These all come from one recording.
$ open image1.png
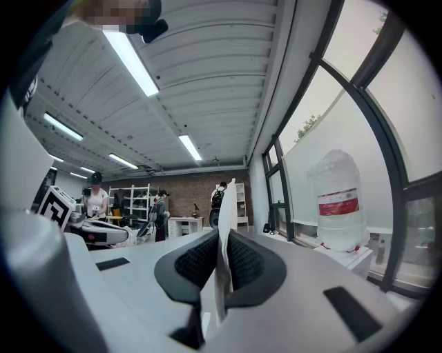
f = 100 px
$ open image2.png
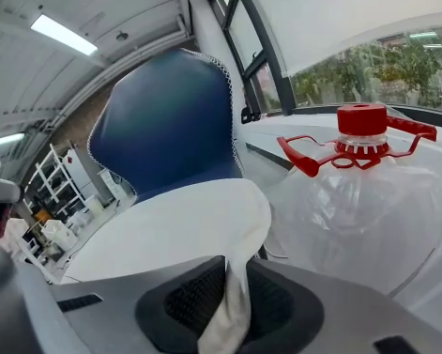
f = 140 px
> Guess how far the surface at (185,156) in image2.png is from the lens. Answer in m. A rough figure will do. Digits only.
0.4
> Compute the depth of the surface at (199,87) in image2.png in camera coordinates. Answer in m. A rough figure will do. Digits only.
0.3
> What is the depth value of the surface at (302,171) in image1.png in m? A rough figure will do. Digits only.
1.5
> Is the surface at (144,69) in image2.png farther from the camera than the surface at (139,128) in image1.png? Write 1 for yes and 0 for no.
0
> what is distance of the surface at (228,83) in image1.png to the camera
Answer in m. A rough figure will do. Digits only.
1.4
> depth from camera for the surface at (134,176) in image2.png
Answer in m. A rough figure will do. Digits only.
0.4
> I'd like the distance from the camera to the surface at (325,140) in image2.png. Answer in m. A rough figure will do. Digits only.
0.6
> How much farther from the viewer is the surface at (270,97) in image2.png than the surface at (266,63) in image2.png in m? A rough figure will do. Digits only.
0.4
